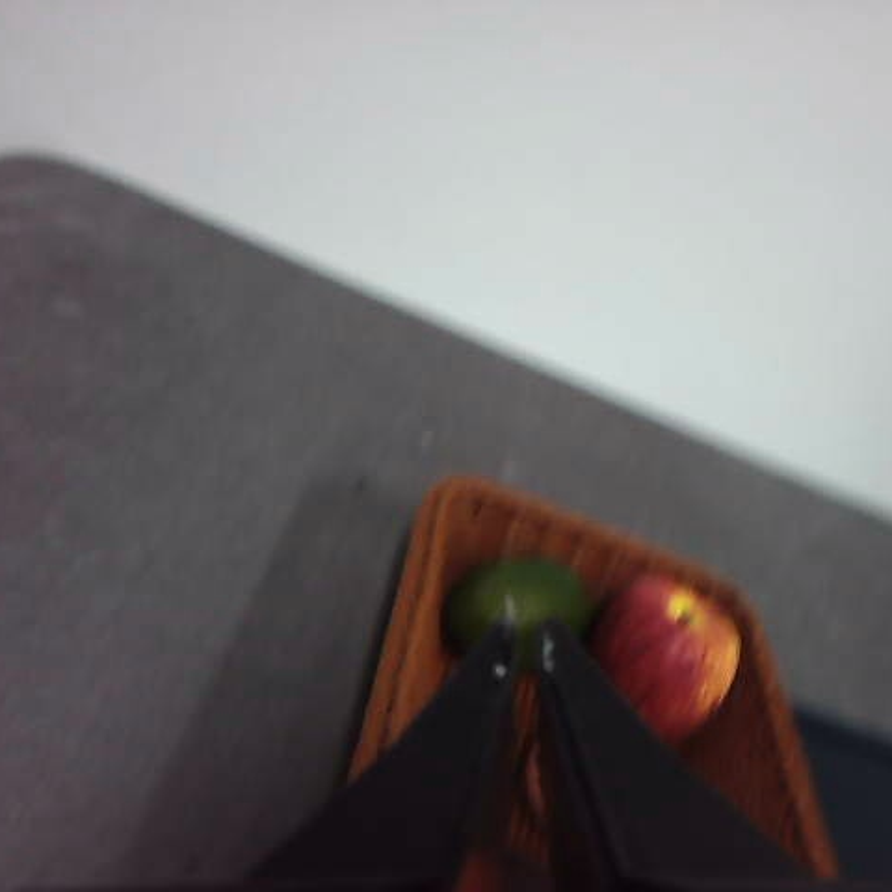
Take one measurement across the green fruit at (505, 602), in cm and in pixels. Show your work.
Actual size ≈ 7.2 cm
Edge pixels: (443, 614), (585, 587)
Apparent size = √((585 − 443)² + (614 − 587)²) = 145 px
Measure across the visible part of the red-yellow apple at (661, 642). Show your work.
Actual size ≈ 7.0 cm
Edge pixels: (614, 595), (721, 703)
Apparent size = √((721 − 614)² + (703 − 595)²) = 152 px
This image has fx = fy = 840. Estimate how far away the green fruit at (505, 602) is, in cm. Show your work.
Depth = focal length × actual size ÷ apparent size = 840 × 7.2 ÷ 145 = 41.7 cm
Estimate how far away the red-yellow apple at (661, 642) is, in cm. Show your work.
Depth = focal length × actual size ÷ apparent size = 840 × 7.0 ÷ 152 = 38.7 cm
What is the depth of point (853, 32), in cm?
62.5
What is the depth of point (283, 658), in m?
0.390
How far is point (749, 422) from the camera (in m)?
0.808
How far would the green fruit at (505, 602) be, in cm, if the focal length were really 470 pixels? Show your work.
Depth = focal length × actual size ÷ apparent size = 470 × 7.2 ÷ 145 = 23.3 cm
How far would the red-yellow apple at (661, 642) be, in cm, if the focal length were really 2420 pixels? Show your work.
Depth = focal length × actual size ÷ apparent size = 2420 × 7.0 ÷ 152 = 111.4 cm
